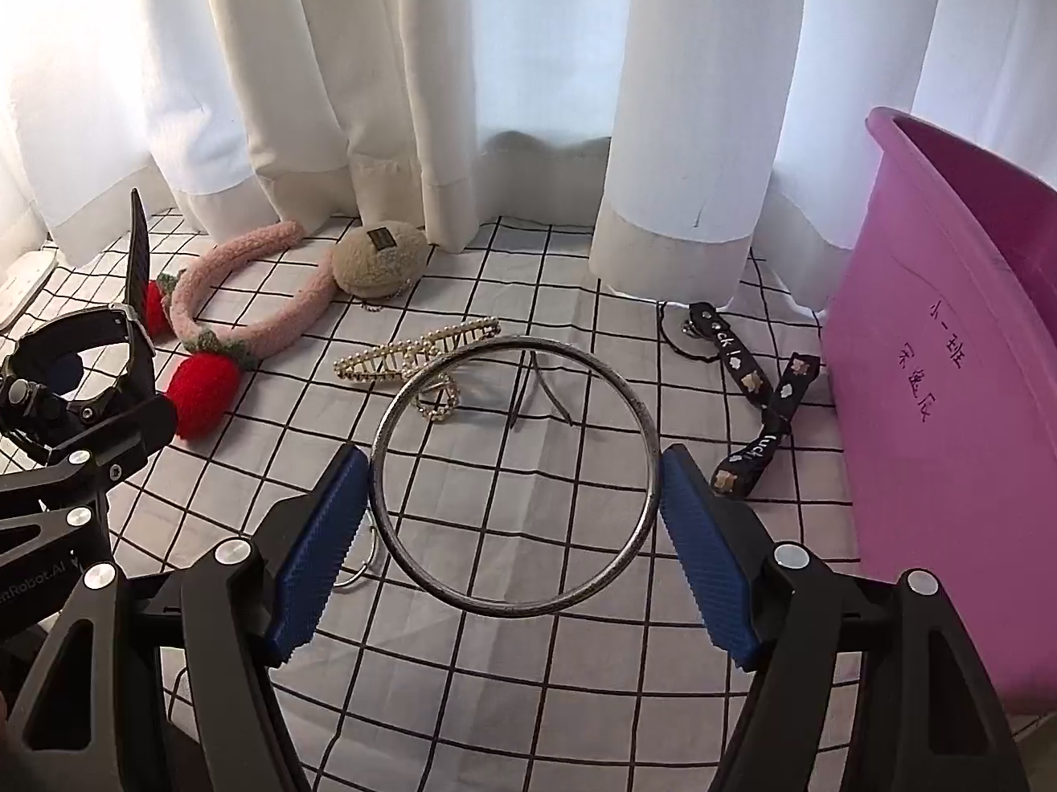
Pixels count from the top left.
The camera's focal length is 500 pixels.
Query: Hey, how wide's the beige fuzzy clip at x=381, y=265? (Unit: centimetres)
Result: I'd put it at 8 centimetres.
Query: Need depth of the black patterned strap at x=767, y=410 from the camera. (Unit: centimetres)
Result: Close to 29 centimetres.
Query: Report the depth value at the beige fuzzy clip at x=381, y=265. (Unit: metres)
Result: That's 0.35 metres.
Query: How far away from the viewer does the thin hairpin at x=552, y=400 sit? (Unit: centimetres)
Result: The depth is 31 centimetres.
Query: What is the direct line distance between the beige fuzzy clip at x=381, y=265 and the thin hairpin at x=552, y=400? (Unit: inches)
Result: About 6 inches.
